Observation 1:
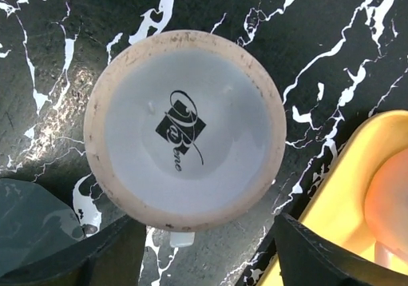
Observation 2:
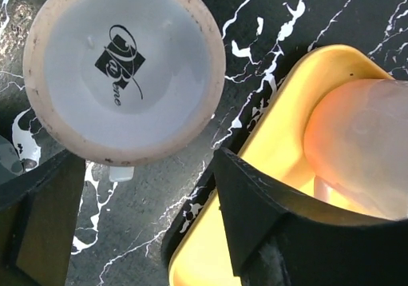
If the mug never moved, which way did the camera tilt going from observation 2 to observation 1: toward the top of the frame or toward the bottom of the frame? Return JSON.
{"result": "toward the top of the frame"}
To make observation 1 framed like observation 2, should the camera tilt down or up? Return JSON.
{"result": "down"}
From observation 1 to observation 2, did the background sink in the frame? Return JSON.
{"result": "no"}
